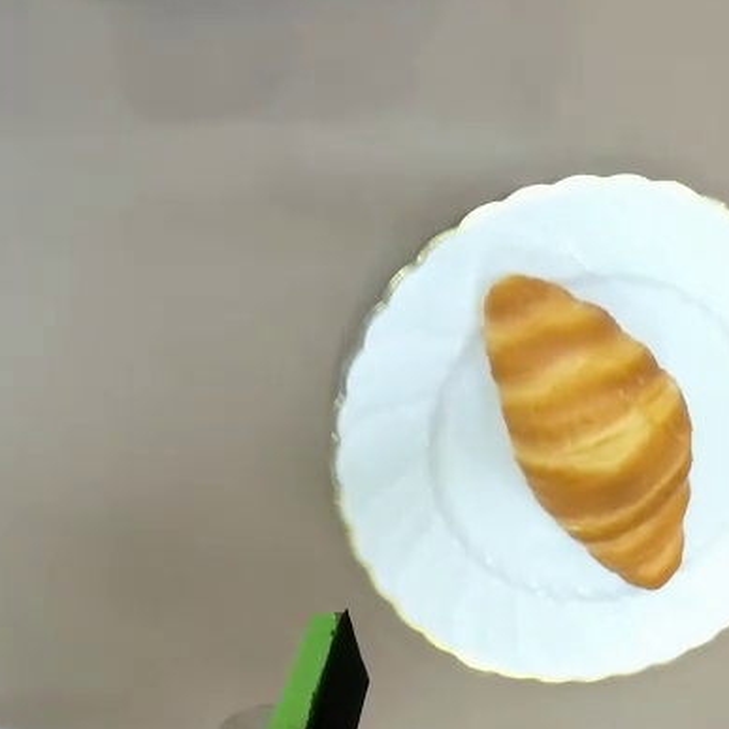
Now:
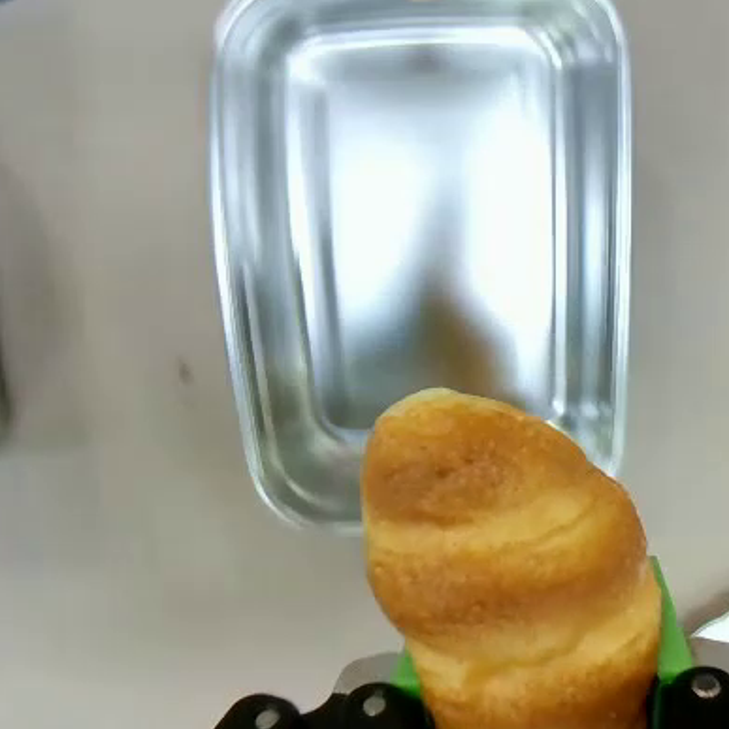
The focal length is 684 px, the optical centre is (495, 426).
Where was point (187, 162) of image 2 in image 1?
out of view
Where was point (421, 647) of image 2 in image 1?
moved
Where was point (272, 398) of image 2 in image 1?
out of view
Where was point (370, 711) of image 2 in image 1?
on the gripper
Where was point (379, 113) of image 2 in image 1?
out of view
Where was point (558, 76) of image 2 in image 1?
out of view
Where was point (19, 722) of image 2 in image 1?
out of view
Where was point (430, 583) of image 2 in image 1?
moved
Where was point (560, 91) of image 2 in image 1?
out of view
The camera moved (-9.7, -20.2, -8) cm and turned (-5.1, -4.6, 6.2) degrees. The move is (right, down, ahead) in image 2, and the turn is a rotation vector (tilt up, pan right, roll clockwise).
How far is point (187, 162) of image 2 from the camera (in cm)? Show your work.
In image 1: out of view, so can't triangulate
Depth ~ 23.5 cm
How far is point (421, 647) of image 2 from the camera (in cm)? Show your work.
In image 1: it moved, so can't triangulate
Depth ~ 10.8 cm
